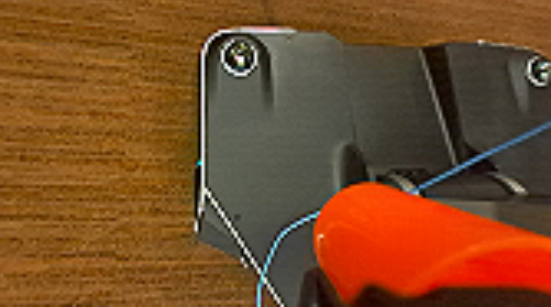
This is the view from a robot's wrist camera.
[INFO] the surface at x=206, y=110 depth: 427mm
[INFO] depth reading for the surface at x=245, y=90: 443mm
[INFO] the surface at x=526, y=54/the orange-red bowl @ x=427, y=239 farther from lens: the surface at x=526, y=54
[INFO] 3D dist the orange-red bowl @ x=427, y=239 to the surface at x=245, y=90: 371mm
